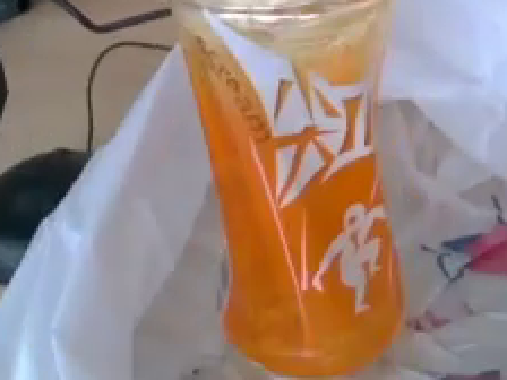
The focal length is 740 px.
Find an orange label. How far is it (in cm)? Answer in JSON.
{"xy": [288, 107], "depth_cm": 19.9}
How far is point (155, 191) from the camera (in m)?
0.295
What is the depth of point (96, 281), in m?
0.250
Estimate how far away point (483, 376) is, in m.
0.288
